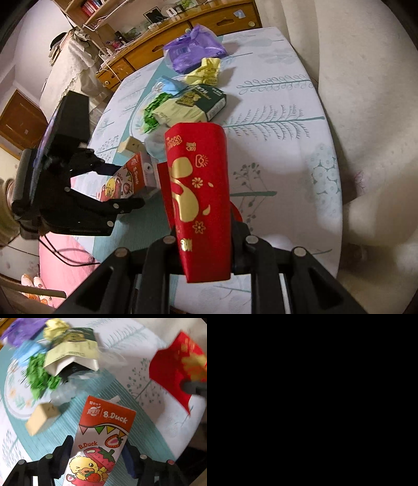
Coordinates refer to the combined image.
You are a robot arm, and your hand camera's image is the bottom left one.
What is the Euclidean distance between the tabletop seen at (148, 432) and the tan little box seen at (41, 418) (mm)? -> 173
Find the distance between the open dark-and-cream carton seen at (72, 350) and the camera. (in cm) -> 12.0
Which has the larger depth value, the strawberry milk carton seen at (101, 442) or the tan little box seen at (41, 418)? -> tan little box
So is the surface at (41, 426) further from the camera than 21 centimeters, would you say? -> No.
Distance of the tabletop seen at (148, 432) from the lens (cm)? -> 15.9
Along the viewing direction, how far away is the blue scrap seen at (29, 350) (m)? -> 0.139
